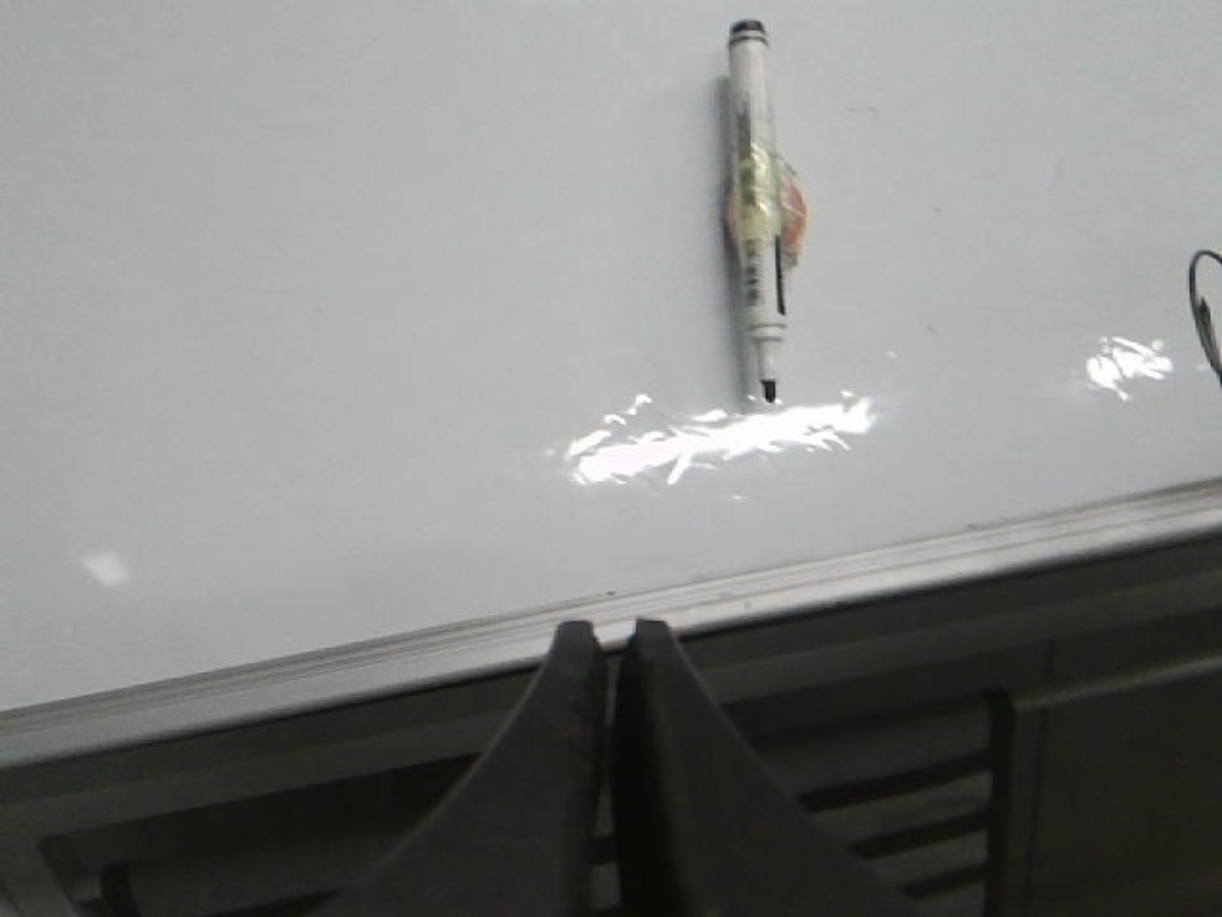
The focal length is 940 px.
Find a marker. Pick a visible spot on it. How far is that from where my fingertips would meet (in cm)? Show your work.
Where the fingertips would meet: at (608, 688), depth ≈ 11.6 cm
Marker: at (757, 218), depth ≈ 33.2 cm
Ahead = object depth - fingertip depth = 33.2 - 11.6 = 21.6 cm
Right of the fingertips ≈ 5.1 cm
Down from the fingertips ≈ -10.4 cm
Distance = sqrt(ahead^2 + right^2 + down^2) = sqrt(21.6^2 + 5.1^2 + (-10.4)^2) = 24.5 cm
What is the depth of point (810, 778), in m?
0.425
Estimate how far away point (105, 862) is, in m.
0.379
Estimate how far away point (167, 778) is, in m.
0.348
